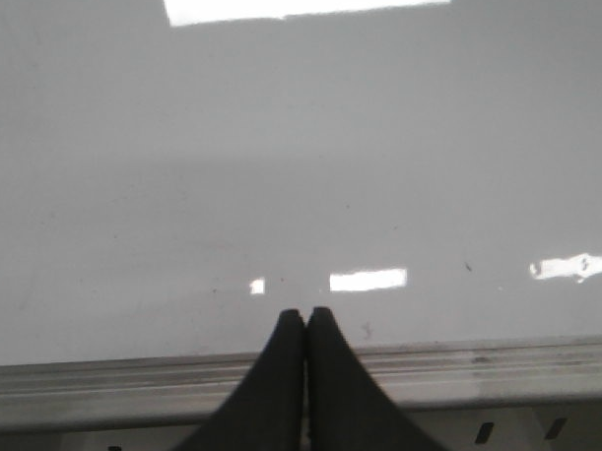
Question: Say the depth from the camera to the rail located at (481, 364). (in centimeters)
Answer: Close to 15.9 centimeters.

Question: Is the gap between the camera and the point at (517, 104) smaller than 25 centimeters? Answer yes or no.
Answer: yes

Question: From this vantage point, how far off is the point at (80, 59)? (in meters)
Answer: Looks like 0.165 meters.

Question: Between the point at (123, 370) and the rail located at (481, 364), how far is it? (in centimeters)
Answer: Best guess: 11.6 centimeters.

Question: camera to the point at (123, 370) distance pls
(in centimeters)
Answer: Maybe 15.8 centimeters.

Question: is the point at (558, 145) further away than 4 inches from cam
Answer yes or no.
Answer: yes

